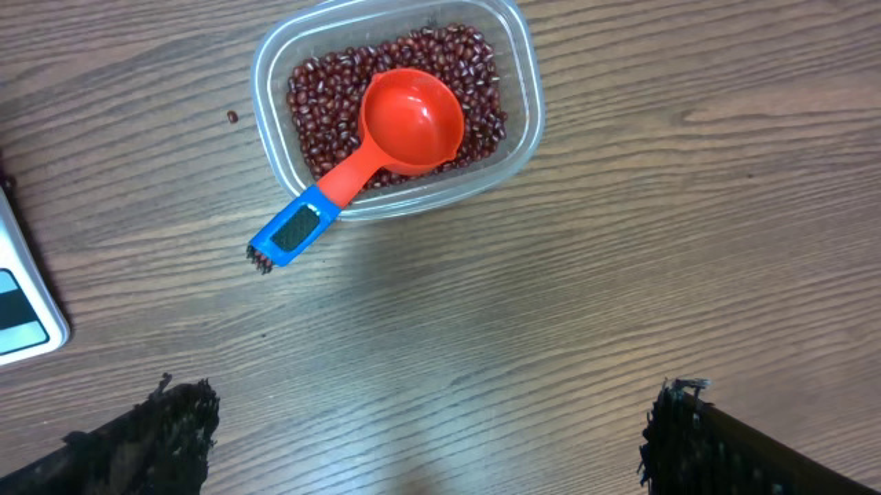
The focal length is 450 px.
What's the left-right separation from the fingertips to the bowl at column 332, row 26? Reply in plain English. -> 0.059 m left to line up with the bowl.
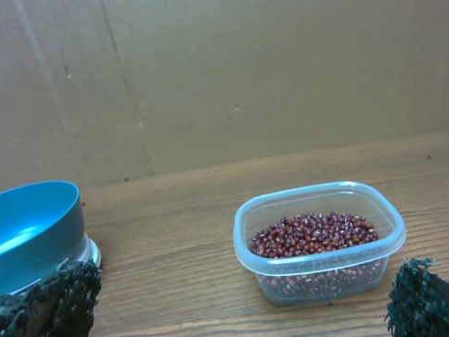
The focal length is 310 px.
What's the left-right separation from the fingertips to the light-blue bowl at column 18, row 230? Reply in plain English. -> 0.308 m left to line up with the light-blue bowl.
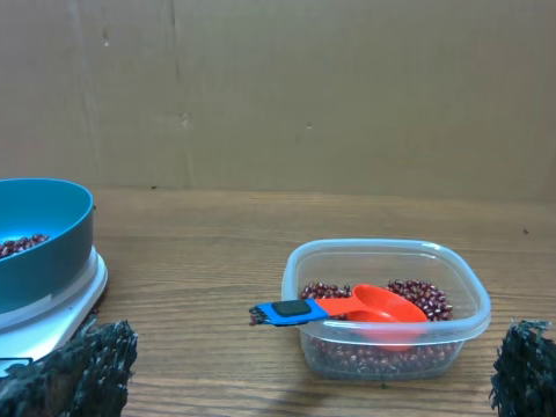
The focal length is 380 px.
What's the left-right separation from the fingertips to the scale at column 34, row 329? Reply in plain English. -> 0.233 m left to line up with the scale.
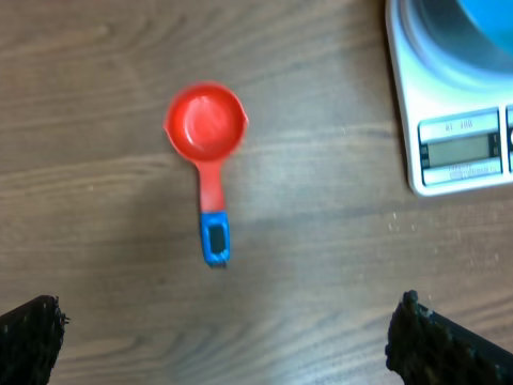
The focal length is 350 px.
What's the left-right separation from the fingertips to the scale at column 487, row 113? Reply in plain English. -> 0.211 m right to line up with the scale.
